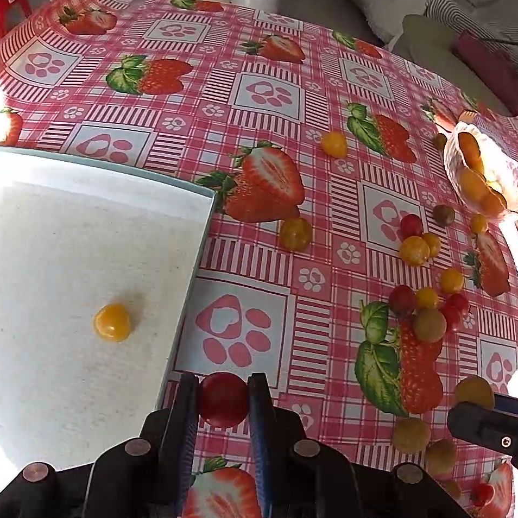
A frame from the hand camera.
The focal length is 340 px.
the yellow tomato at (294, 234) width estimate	2 centimetres
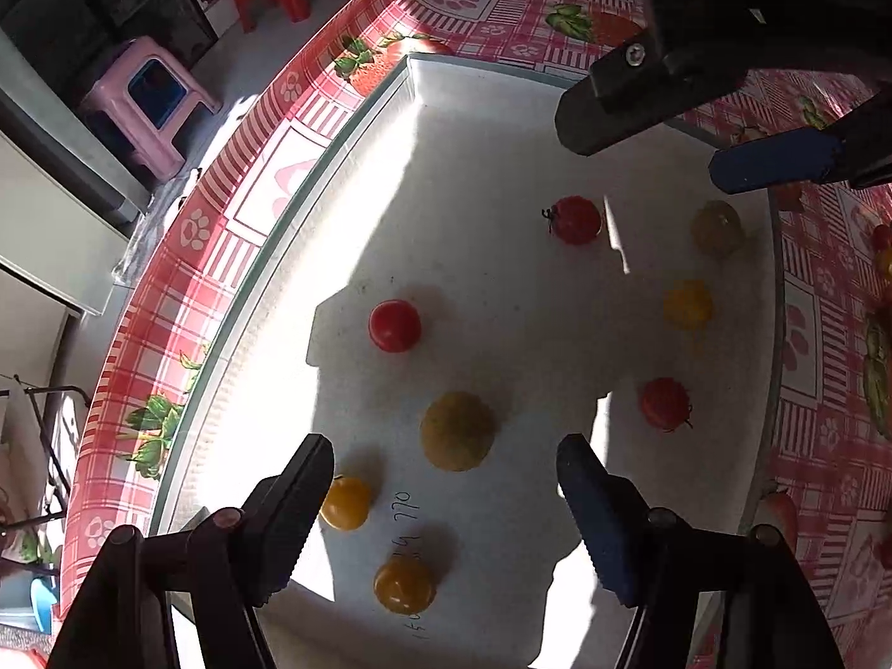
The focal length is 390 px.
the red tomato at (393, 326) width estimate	2 centimetres
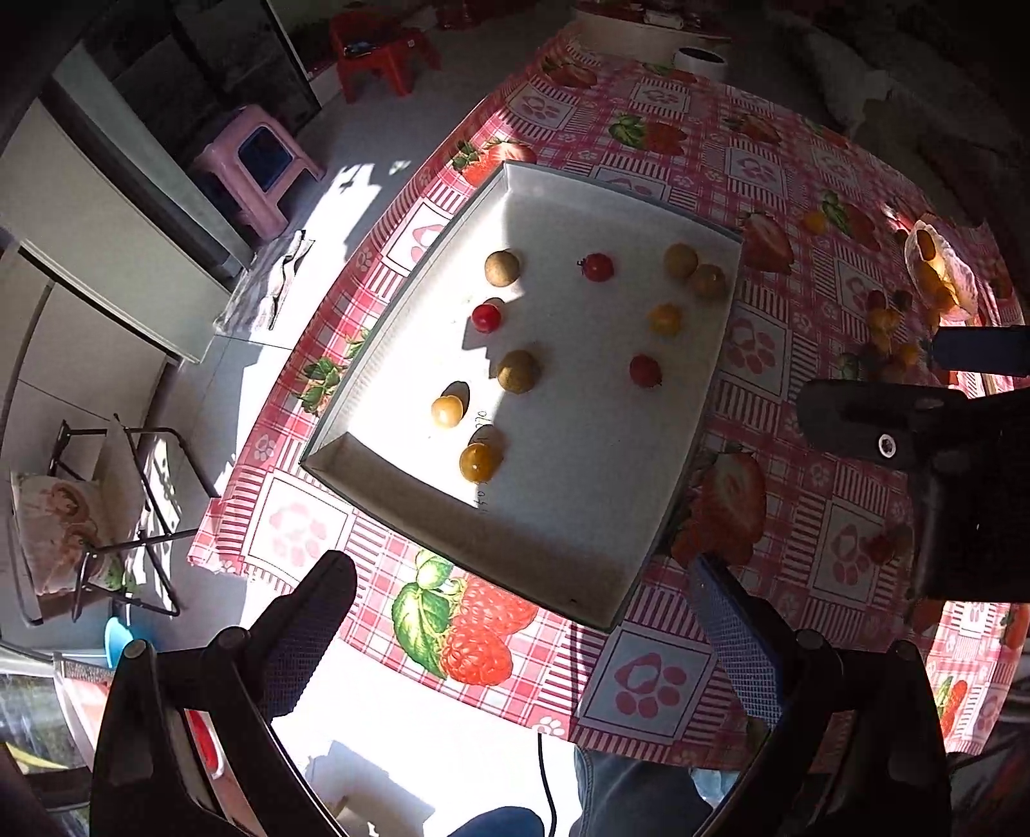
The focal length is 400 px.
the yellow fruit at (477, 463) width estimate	2 centimetres
